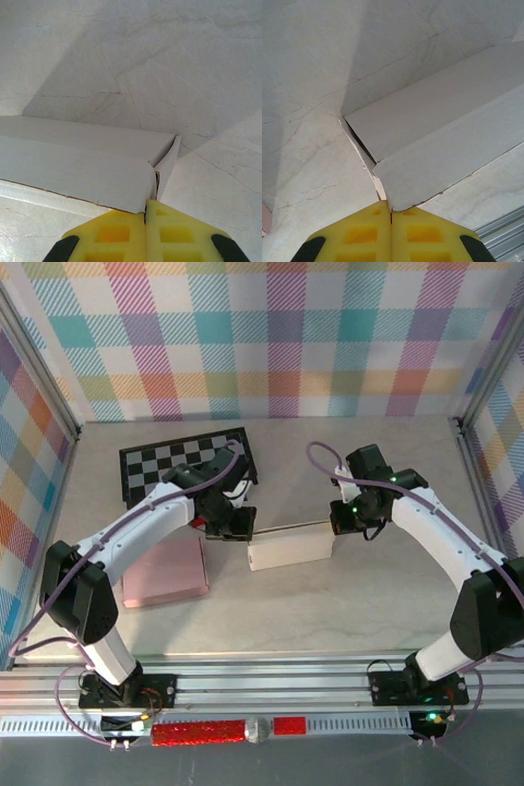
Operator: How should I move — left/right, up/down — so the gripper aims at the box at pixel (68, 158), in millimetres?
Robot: 37 millimetres left and 15 millimetres up
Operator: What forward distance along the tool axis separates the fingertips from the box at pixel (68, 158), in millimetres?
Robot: 20 millimetres
